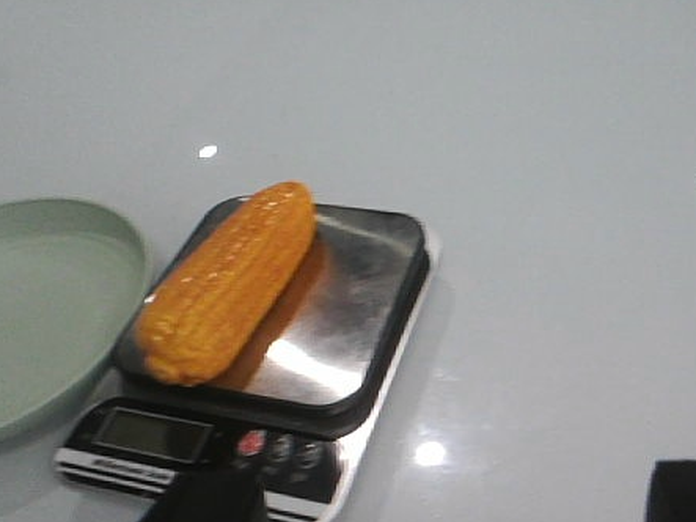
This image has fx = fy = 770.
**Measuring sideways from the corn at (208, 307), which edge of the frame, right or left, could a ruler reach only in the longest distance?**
right

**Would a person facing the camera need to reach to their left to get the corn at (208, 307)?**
no

